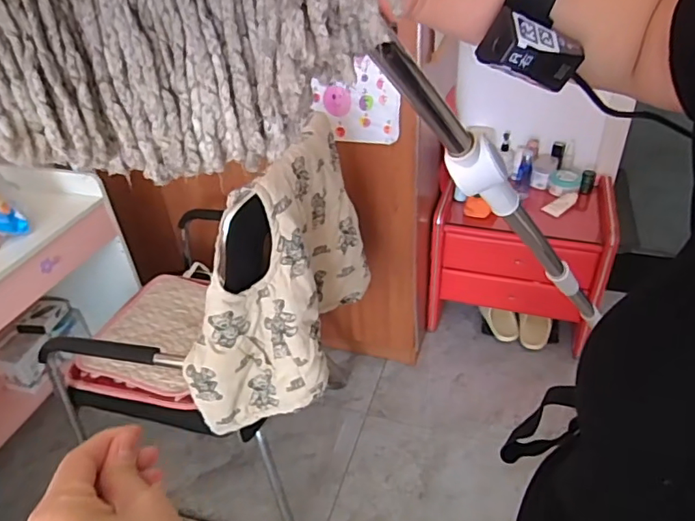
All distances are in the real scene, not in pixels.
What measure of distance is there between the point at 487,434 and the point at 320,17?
150.3 cm

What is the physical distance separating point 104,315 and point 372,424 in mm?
901

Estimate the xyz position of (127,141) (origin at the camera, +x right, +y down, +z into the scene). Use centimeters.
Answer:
(-10.4, -5.6, 24.6)

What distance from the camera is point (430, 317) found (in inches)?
70.44

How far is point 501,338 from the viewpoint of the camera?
1774mm

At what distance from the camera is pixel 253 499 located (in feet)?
4.756

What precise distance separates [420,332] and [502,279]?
0.309m

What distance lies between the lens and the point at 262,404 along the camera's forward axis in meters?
0.986

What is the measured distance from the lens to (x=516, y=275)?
5.267ft

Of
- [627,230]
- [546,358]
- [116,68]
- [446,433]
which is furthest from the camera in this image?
[627,230]

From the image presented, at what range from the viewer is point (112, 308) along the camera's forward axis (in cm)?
165.0

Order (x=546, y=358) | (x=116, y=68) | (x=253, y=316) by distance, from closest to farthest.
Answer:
(x=116, y=68)
(x=253, y=316)
(x=546, y=358)

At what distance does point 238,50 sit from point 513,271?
4.936 feet

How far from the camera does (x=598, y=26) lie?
13.65 inches

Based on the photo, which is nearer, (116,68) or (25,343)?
(116,68)

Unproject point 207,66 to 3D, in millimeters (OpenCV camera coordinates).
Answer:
(-60, -84, 224)

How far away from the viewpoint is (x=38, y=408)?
1506mm

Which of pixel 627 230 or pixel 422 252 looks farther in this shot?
pixel 627 230

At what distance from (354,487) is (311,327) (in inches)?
26.55

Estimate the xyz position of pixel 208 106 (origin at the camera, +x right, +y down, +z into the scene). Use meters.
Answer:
(-0.063, -0.070, 0.235)

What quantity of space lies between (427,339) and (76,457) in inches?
65.12

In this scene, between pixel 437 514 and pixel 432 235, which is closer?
pixel 437 514

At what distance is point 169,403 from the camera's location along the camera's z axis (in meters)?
1.111
